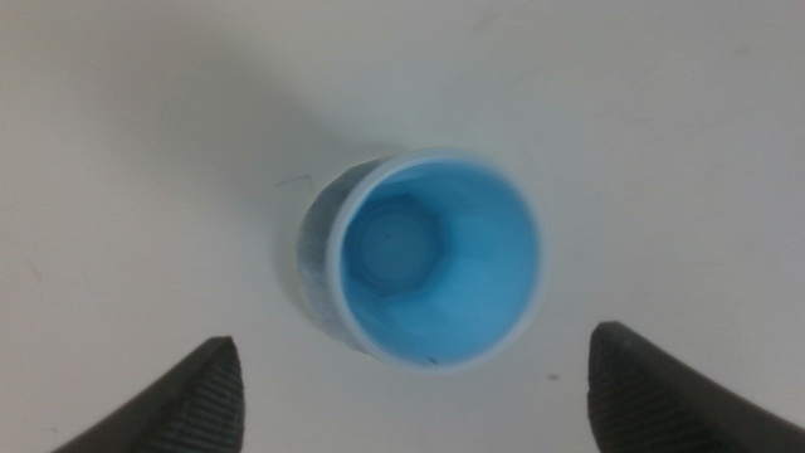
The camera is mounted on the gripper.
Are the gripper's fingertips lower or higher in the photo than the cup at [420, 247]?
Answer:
In the photo, the gripper's fingertips appear lower than the cup at [420, 247].
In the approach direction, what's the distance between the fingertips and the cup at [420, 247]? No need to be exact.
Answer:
That'd be 0.14 meters.
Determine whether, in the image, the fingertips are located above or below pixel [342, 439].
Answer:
The fingertips appear above pixel [342, 439] in the image.
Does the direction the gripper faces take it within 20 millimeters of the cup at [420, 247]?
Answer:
nope
